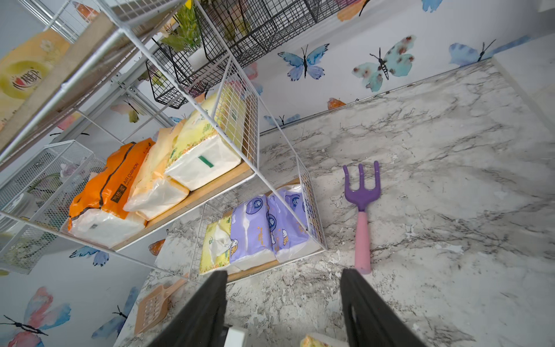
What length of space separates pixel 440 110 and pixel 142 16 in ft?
1.791

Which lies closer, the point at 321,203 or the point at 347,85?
the point at 321,203

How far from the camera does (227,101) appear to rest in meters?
0.250

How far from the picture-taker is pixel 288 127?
709mm

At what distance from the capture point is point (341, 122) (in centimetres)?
57.5

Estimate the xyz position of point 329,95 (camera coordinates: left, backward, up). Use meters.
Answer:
(-0.161, -0.621, 0.228)

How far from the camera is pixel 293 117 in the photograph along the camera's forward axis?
0.707 meters

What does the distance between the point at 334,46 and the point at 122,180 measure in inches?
21.59

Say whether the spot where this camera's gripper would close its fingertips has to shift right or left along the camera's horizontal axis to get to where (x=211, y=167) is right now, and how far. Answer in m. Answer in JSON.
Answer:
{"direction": "left", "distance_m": 0.083}

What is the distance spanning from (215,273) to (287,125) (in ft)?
2.195

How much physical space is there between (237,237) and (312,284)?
0.181m

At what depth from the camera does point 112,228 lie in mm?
278

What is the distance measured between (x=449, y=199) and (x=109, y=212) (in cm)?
52.6

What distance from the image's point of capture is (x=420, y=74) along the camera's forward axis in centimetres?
51.6

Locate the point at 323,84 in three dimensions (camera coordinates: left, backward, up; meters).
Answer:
(-0.137, -0.601, 0.253)

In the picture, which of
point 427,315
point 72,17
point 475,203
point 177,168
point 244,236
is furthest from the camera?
point 72,17

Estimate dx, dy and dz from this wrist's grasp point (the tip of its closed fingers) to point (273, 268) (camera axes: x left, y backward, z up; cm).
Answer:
(1.3, -33.0, -14.5)

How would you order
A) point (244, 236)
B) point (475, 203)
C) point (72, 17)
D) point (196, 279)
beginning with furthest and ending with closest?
point (72, 17)
point (196, 279)
point (244, 236)
point (475, 203)

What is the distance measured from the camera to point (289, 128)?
693 millimetres

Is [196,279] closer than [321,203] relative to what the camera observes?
No

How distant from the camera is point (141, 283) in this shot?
0.692m

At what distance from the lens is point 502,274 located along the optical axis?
25.6cm

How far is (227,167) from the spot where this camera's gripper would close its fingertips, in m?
0.168

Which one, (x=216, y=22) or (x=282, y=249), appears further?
(x=216, y=22)

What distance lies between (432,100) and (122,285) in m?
1.039

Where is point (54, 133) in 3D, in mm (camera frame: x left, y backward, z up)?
(658, -567, 106)

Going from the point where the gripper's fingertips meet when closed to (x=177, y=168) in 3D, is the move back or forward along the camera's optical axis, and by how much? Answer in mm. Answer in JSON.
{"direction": "forward", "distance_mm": 137}
